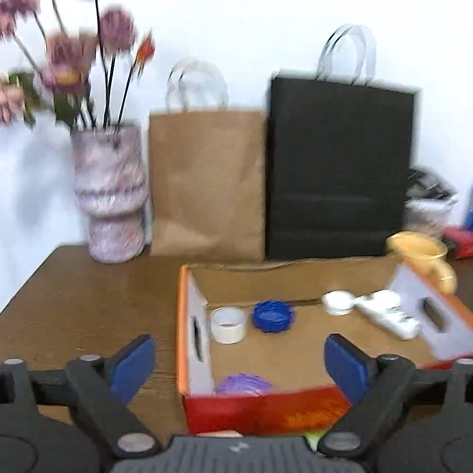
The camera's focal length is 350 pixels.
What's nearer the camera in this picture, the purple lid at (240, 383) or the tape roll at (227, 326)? Looking at the purple lid at (240, 383) and the tape roll at (227, 326), what sits nearer the lens is the purple lid.
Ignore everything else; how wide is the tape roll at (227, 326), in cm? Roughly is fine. To fit around the tape roll at (227, 326), the fingers should spread 4 centimetres.
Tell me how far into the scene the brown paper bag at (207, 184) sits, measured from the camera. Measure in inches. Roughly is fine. The estimated depth of the brown paper bag at (207, 184) from the camera is 24 inches.
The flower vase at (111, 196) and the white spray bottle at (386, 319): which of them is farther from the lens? Of the pair the flower vase at (111, 196) and the white spray bottle at (386, 319), the one farther out is the flower vase.
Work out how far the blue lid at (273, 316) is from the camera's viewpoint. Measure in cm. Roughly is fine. The blue lid at (273, 316) lies at roughly 44 centimetres from the camera.
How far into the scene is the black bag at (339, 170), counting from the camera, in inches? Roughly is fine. The black bag at (339, 170) is at a depth of 22 inches.
